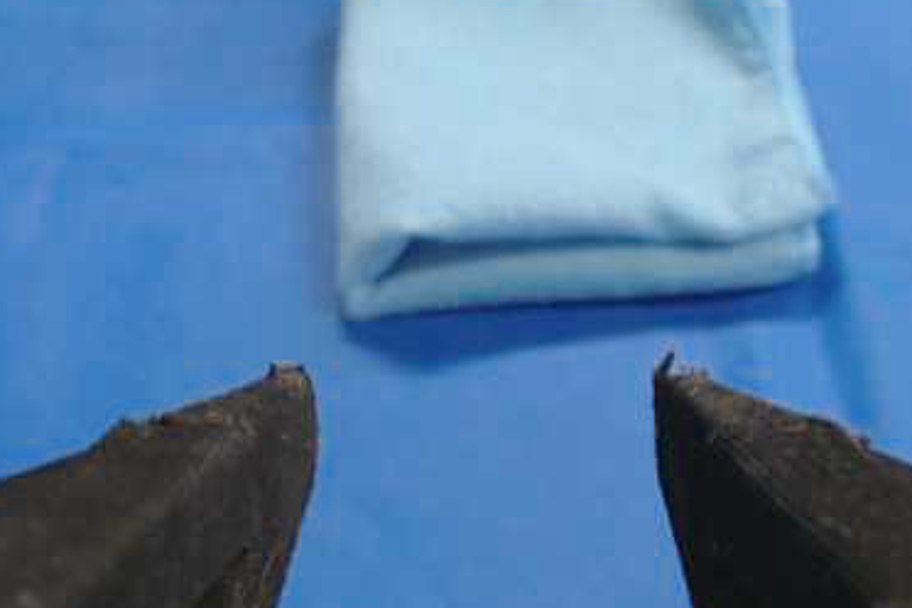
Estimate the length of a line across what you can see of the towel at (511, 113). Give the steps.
True size ≈ 14.1 cm
Edge pixels: (338, 129), (799, 89)
Size in the image = √((799 - 338)² + (129 - 89)²) = 463 px
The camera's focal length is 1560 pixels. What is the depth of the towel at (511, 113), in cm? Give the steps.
Depth = focal length · true size / size in the image = 1560 · 14.1 / 463 = 47.5 cm
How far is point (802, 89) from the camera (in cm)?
50.2
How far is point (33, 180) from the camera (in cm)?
49.9
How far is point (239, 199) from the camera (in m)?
0.486
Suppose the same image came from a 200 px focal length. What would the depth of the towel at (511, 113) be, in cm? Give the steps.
Depth = focal length · true size / size in the image = 200 · 14.1 / 463 = 6.1 cm
